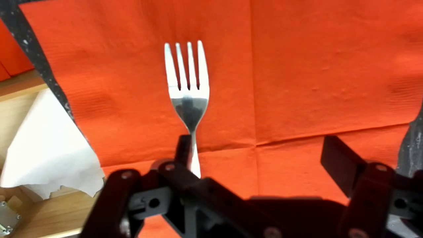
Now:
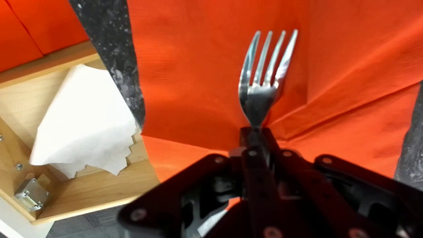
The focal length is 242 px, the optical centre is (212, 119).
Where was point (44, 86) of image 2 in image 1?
[15, 106]
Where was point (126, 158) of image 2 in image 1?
[103, 178]
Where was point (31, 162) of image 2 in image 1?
[1, 184]
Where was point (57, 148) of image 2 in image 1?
[28, 170]
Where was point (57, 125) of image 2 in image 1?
[29, 146]
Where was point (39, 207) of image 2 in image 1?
[8, 232]
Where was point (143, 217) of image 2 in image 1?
on the gripper
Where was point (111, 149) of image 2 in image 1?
[86, 169]
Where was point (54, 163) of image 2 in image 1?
[27, 184]
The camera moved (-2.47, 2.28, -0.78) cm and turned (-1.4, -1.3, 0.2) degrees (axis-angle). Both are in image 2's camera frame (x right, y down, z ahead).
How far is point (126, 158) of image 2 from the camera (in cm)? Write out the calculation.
Same point in image 1: (103, 178)
Lens distortion: small
Without the rotation = (103, 178) rotated by (1.4, 1.3, -0.2) degrees = (110, 172)
Disparity in x = 110 − 126 = -16 px
Pixels from centre = 110 − 212 = -102 px
Depth = (focal length × move right − pixels from centre × move ahead) / disparity = (242 × (-2.47) − (-102) × (-0.78)) / (-16) = (-597.74 − 79.56) / (-16) = -677.3 / (-16) = 42.3 cm
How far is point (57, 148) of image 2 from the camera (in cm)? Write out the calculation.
Same point in image 1: (28, 170)
Lens distortion: small
Without the rotation = (28, 170) rotated by (1.4, 1.3, -0.2) degrees = (38, 164)
Disparity in x = 38 − 57 = -19 px
Pixels from centre = 38 − 212 = -174 px
Depth = (focal length × move right − pixels from centre × move ahead) / disparity = (242 × (-2.47) − (-174) × (-0.78)) / (-19) = (-597.74 − 135.72) / (-19) = -733.46 / (-19) = 38.6 cm
